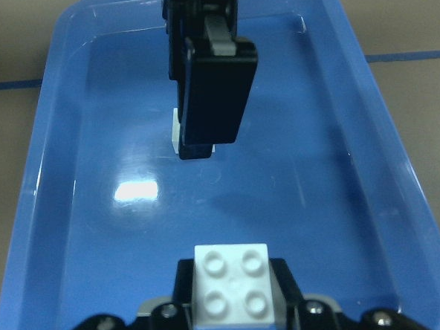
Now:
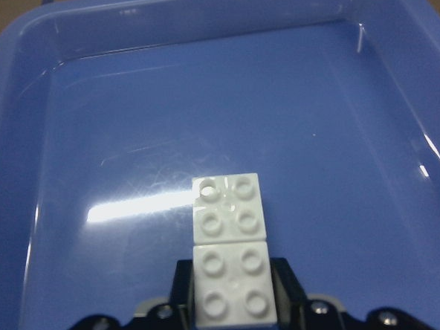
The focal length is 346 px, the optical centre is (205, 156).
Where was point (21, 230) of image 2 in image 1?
[74, 135]
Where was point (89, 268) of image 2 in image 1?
[114, 157]
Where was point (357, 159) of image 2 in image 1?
[281, 102]
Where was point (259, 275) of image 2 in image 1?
moved
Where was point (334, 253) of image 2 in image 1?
[257, 153]
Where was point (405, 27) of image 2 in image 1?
[323, 19]
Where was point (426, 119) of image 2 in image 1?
[329, 78]
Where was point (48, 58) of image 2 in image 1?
[88, 33]
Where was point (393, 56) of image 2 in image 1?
[317, 38]
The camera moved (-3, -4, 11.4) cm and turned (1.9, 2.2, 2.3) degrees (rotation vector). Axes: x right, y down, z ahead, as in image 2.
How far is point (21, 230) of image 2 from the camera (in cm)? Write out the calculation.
In image 1: (74, 135)
Lens distortion: small
Corrected for the turn = (74, 135) rotated by (-1.9, -2.2, -2.3) degrees = (58, 152)
Shift in y = 152 − 230 = -78 px
Pixels from centre = 152 − 156 = -4 px
Depth = (focal length × move down − pixels from centre × move ahead) ÷ shift = (346 × (-4) − (-4) × 11.4) ÷ (-78) = (-1384 − (-45.6)) ÷ (-78) = -1338.4 ÷ (-78) = 17.2 cm
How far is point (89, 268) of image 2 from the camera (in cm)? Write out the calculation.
In image 1: (114, 157)
Lens distortion: small
Corrected for the turn = (114, 157) rotated by (-1.9, -2.2, -2.3) degrees = (100, 173)
Shift in y = 173 − 268 = -95 px
Pixels from centre = 173 − 156 = 17 px
Depth = (focal length × move down − pixels from centre × move ahead) ÷ shift = (346 × (-4) − 17 × 11.4) ÷ (-95) = (-1384 − 193.8) ÷ (-95) = -1577.8 ÷ (-95) = 16.6 cm
